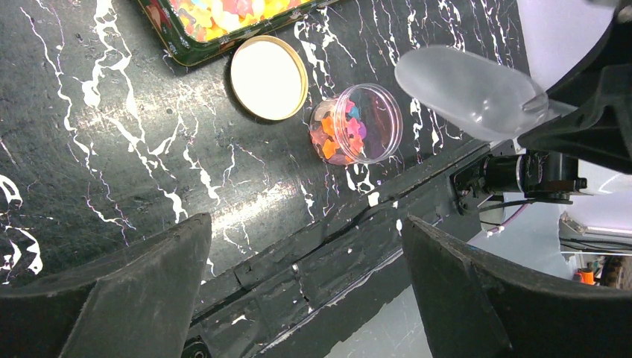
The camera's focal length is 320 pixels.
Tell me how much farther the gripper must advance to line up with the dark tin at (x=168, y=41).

0.183 meters

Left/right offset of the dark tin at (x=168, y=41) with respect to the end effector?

0.118 meters left

